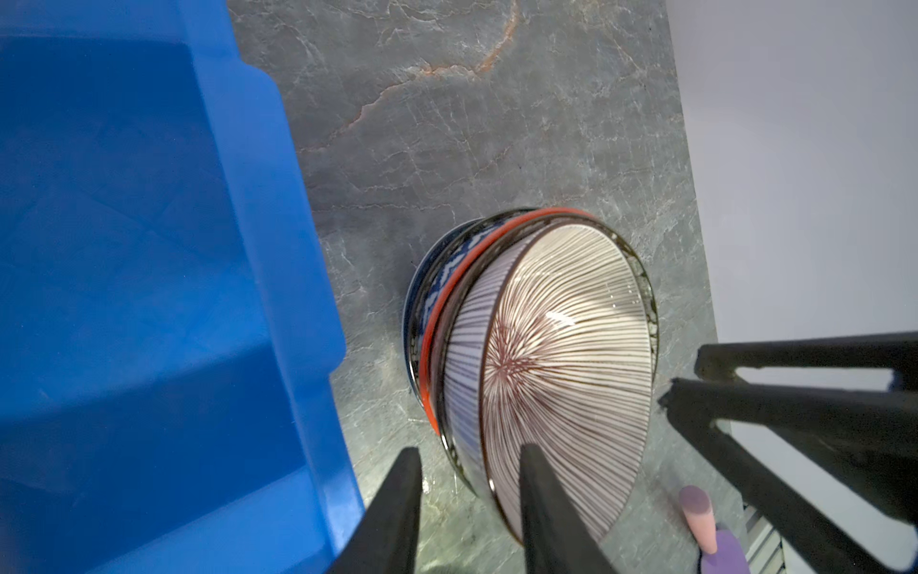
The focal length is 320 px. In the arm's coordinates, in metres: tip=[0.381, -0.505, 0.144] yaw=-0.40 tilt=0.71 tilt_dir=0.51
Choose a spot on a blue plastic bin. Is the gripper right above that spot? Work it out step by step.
Blue plastic bin: at (173, 453)
Where the gripper would land: (445, 453)
Offset right in the image ≈ -0.093 m
Offset up in the image ≈ -0.020 m
Image right, in the arm's axes = (cos(yaw), sin(yaw)) = (cos(-0.40), sin(-0.40)) = (0.921, -0.389)
Image up, in the arm's axes = (-sin(yaw), cos(yaw)) = (0.389, 0.921)
Move = offset right × image right + offset up × image up = -0.093 × (0.921, -0.389) + (-0.020) × (0.389, 0.921) = (-0.093, 0.018) m
New position = tip + move = (0.381, -0.505) + (-0.093, 0.018) = (0.288, -0.487) m
Length of the move = √((-0.093)² + 0.018²) = 0.095 m
Lined up (within 0.02 m)? 0.095 ≥ 0.02, so no
